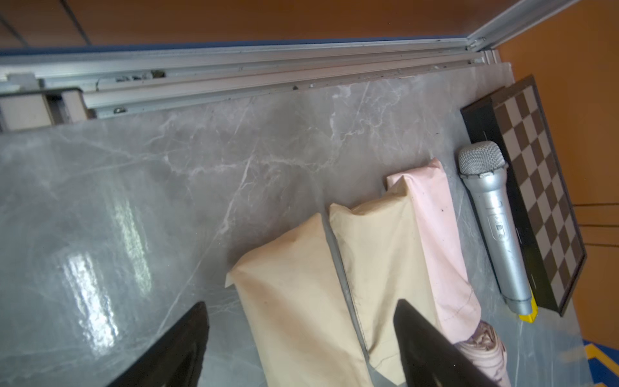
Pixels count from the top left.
Input: Where does the silver microphone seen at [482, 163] sit laterally compared with the fingertips in inches? No need to be exact.
Output: Right 9in.
Input: lateral offset of the checkerboard seen at [519, 116] from the gripper fingers in inches? No need to be exact.
Output: Right 13in.
Input: Left or right of the claw is the cream fabric seen at [377, 233]?
Output: Right.
